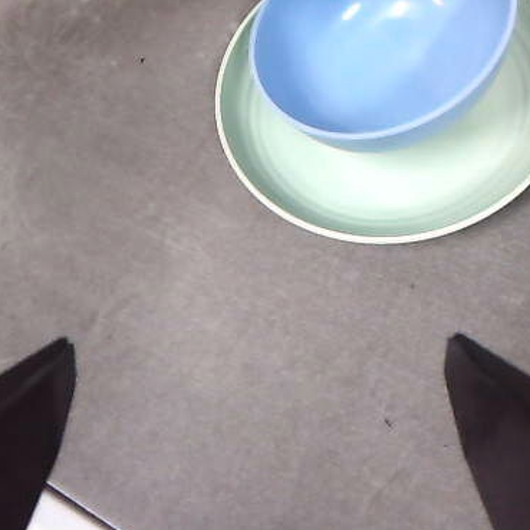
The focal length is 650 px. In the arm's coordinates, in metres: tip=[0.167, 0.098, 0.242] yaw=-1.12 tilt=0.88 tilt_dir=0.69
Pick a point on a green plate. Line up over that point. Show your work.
Green plate: pixel (421, 183)
Going straight down, the gripper lands at: (382, 465)
Error right in the picture ≈ 0.034 m
Error up in the picture ≈ 0.144 m
Picture right, in the arm's axes = (cos(yaw), sin(yaw)) = (cos(-1.12), sin(-1.12)) = (0.436, -0.900)
Picture up, in the arm's axes = (-sin(yaw), cos(yaw)) = (0.900, 0.436)
Move = error right × picture right + error up × picture up = 0.034 × (0.436, -0.900) + 0.144 × (0.900, 0.436) = (0.144, 0.032) m
Target = tip + move = (0.167, 0.098) + (0.144, 0.032) = (0.311, 0.130) m
Distance to move = √(0.144² + 0.032²) = 0.148 m
Already lined up (within 0.02 m)? 0.148 ≥ 0.02, so no
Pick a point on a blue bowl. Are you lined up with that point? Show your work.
Blue bowl: pixel (385, 23)
Going straight down, the gripper lands at: (382, 465)
Error right in the picture ≈ 0.024 m
Error up in the picture ≈ 0.246 m
Picture right, in the arm's axes = (cos(yaw), sin(yaw)) = (cos(-1.12), sin(-1.12)) = (0.436, -0.900)
Picture up, in the arm's axes = (-sin(yaw), cos(yaw)) = (0.900, 0.436)
Move = error right × picture right + error up × picture up = 0.024 × (0.436, -0.900) + 0.246 × (0.900, 0.436) = (0.232, 0.086) m
Target = tip + move = (0.167, 0.098) + (0.232, 0.086) = (0.399, 0.184) m
Distance to move = √(0.232² + 0.086²) = 0.247 m
Lined up (within 0.02 m)? 0.247 ≥ 0.02, so no
